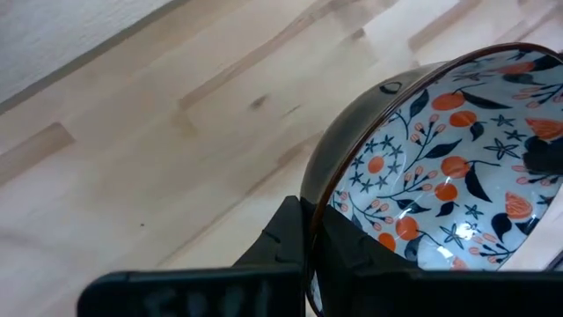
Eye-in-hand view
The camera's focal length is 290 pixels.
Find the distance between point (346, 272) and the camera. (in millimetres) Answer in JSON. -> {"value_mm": 62}
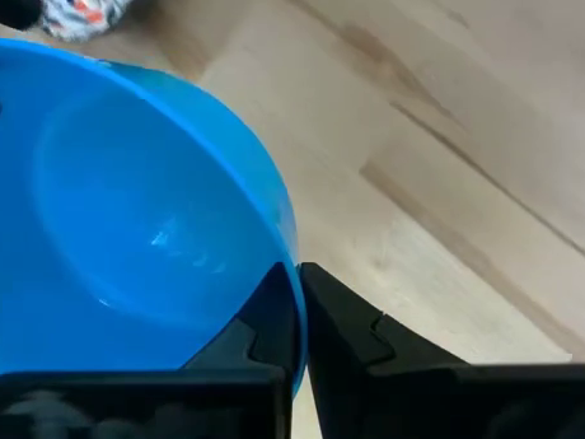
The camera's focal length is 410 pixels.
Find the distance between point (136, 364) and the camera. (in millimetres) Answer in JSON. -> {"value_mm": 140}
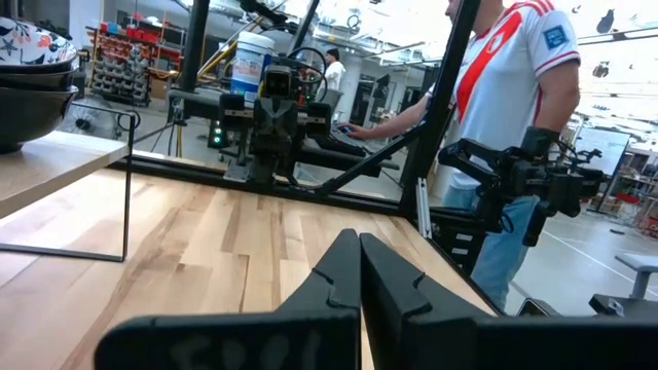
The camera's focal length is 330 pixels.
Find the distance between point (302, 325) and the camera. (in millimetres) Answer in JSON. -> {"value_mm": 36}
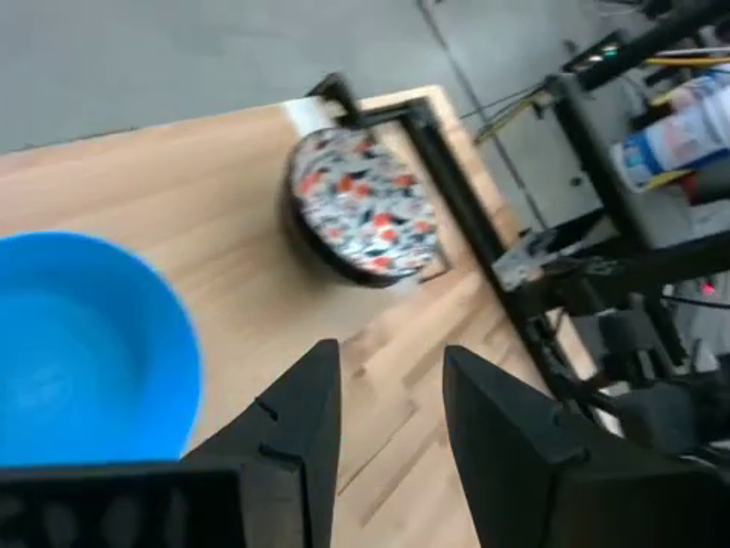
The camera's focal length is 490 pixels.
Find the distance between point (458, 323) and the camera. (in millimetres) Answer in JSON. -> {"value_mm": 733}
